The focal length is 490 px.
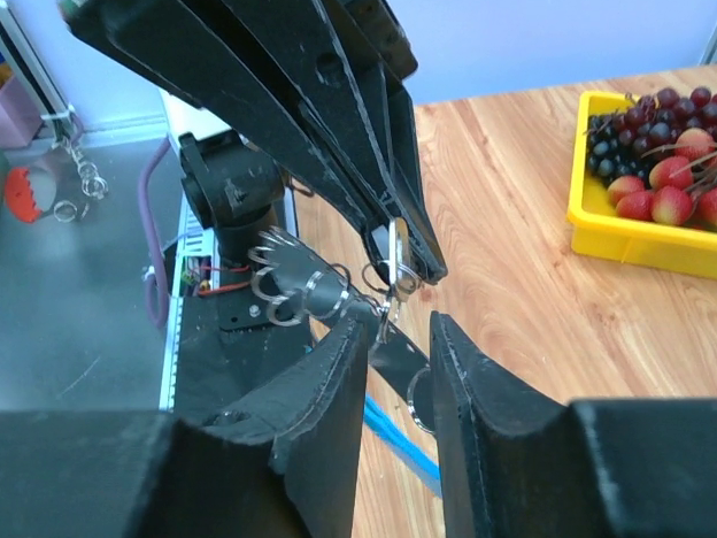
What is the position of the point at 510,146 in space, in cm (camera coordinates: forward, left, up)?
(63.1, -20.1, 16.1)

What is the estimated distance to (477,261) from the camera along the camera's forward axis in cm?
50.7

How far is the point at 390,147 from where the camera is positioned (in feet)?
0.561

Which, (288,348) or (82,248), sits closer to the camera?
(288,348)

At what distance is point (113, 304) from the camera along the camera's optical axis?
19.92 inches

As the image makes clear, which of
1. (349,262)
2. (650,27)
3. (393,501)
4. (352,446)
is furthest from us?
(650,27)

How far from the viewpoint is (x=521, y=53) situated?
72.7 cm

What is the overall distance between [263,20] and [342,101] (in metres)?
0.030

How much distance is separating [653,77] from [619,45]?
0.074m

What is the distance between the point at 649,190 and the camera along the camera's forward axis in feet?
1.691

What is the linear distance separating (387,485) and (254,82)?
317 millimetres

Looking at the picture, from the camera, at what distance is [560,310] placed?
1.497ft

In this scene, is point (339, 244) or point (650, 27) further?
point (650, 27)

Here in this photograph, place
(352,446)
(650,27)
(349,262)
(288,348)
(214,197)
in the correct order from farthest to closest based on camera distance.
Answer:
(650,27) > (349,262) > (288,348) > (214,197) > (352,446)

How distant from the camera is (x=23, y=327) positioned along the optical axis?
497mm

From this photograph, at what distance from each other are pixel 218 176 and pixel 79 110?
424 millimetres

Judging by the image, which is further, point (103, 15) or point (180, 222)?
point (180, 222)

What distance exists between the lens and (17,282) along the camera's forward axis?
538 millimetres

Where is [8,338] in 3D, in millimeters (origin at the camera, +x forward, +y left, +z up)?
(491, 327, -65)

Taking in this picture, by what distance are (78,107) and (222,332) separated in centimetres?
44.7

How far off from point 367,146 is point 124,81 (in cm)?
66.0

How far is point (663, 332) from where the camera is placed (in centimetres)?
42.9

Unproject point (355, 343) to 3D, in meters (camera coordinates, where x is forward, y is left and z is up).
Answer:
(0.123, 0.000, -0.018)
